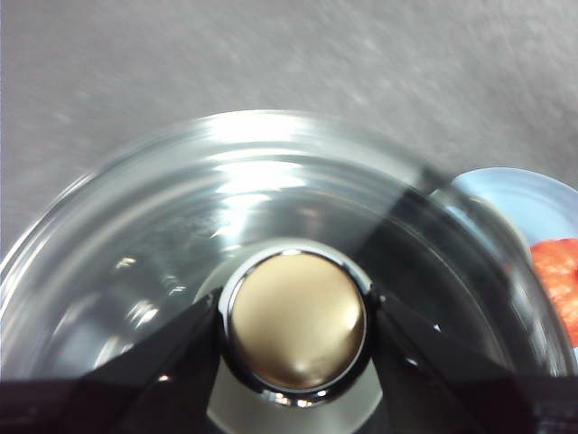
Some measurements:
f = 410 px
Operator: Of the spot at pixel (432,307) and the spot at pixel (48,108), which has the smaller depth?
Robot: spot at pixel (432,307)
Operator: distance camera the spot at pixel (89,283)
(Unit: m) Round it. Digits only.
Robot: 0.19
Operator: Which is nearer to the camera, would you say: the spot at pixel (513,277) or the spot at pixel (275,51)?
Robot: spot at pixel (513,277)
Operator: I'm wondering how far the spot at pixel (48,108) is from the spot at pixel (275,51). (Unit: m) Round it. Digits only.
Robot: 0.24
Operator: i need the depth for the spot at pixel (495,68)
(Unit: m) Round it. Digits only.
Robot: 0.48
